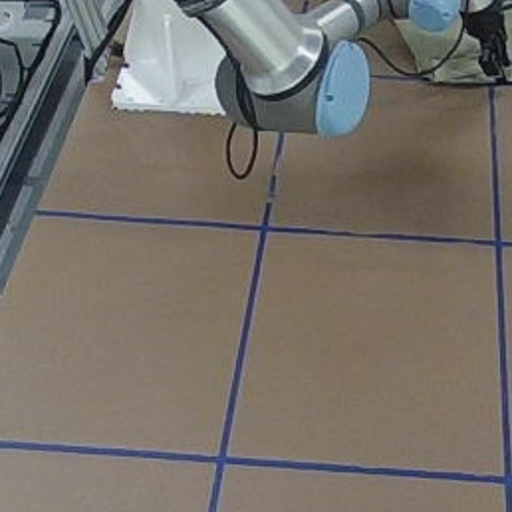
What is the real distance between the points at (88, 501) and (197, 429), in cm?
16.9
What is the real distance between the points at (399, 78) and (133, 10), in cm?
52.1
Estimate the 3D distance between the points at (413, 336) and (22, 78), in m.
1.959
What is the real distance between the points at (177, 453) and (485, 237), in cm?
60.5
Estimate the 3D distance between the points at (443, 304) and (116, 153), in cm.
66.9
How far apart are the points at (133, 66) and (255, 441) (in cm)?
82.6
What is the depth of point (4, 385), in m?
1.087
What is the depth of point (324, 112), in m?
0.885
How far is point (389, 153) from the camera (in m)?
1.356
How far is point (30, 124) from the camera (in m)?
2.447
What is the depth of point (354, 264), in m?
1.217
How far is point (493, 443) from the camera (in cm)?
103.7
